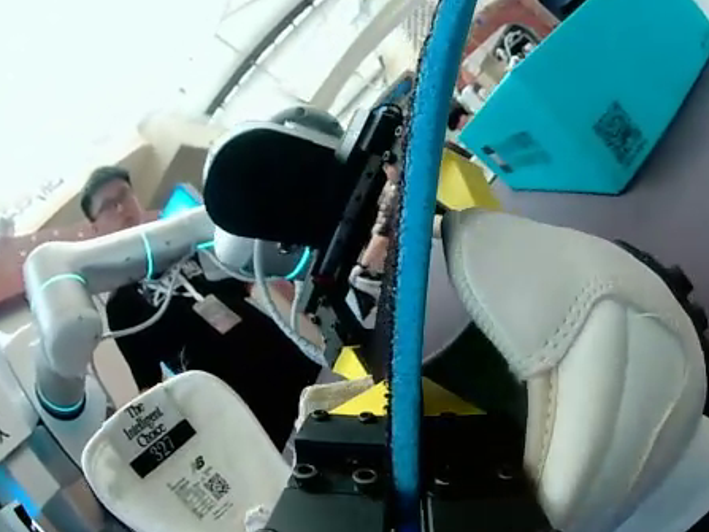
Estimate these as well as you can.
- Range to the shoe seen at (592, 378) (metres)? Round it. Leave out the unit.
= 0.05
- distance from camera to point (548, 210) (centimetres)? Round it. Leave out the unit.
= 34
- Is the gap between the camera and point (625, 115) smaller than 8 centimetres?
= no
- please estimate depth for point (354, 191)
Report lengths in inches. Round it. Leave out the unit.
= 7
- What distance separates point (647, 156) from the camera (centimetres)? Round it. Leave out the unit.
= 20
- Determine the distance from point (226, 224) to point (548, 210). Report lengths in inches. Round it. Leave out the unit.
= 13
